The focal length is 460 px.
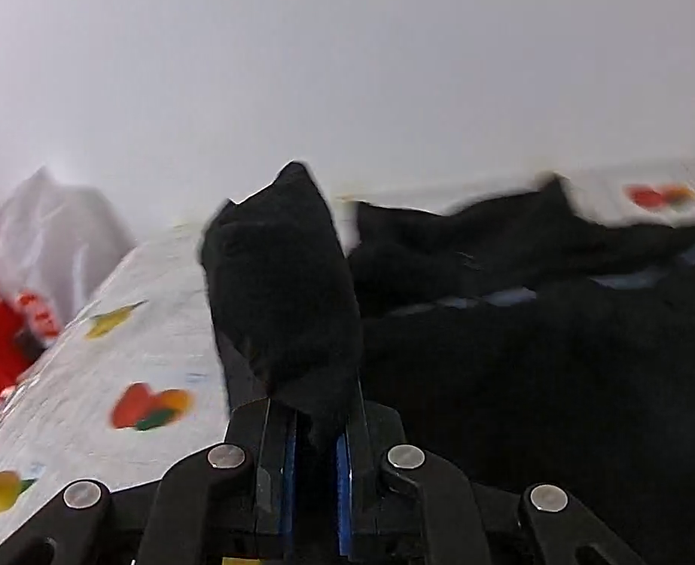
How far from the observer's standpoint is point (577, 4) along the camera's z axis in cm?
40.3

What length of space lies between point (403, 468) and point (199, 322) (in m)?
0.359

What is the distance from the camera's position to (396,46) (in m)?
0.470

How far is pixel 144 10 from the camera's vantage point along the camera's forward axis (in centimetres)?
43.9

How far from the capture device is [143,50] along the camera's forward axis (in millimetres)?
469

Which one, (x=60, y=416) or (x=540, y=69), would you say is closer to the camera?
(x=60, y=416)

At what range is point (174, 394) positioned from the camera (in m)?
0.341

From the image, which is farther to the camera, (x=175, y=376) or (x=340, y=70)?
(x=340, y=70)

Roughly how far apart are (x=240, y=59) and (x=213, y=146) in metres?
0.118

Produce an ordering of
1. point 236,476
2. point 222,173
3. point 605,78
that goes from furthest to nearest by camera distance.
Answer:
point 222,173 → point 605,78 → point 236,476

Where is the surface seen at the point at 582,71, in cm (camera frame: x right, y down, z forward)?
(27.5, -23.3, 44.5)

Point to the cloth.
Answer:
(645,375)

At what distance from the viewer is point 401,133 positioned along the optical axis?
0.529m

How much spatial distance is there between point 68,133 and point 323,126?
351 mm

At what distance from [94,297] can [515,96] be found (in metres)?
0.542

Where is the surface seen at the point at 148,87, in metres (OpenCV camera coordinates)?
(-0.242, -0.238, 0.497)

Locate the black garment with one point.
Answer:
[284,307]

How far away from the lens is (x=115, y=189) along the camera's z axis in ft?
1.902

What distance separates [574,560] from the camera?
0.056 metres
